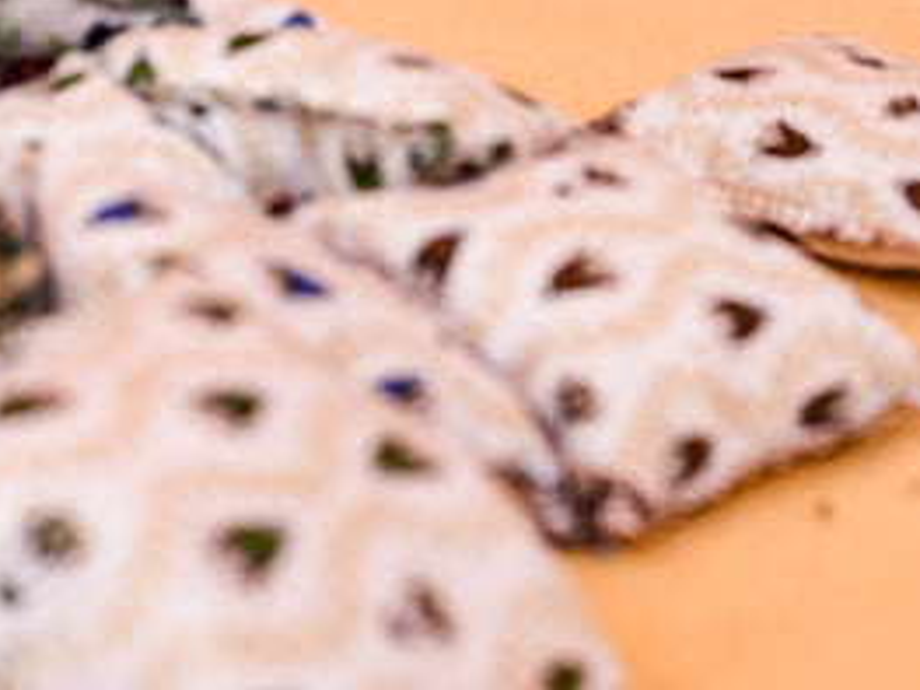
Prompt: I'd like the distance from the camera to the patterned fabric sachet seen at (320, 103).
Response: 1.2 meters

